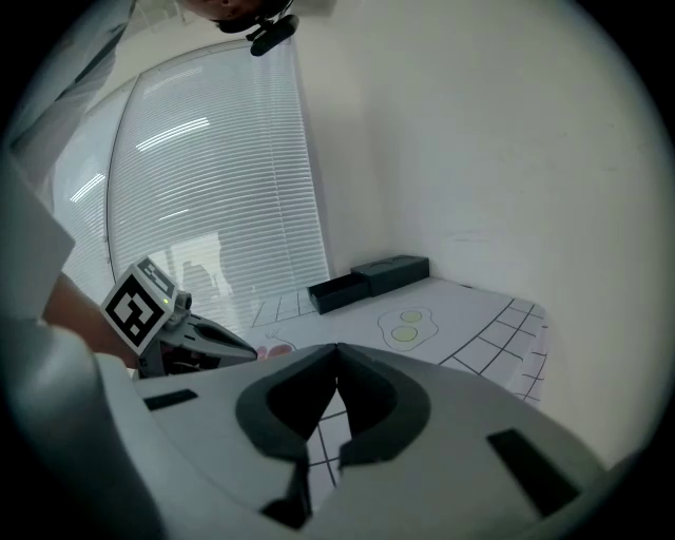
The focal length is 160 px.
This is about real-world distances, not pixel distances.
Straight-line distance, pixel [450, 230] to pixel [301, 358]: 19.2 inches.
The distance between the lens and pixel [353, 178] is 24.7 inches.
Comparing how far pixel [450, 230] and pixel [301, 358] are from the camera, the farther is pixel [450, 230].
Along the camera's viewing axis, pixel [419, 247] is 20.8 inches out.
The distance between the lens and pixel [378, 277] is 17.4 inches.
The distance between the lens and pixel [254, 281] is 23.9 inches.
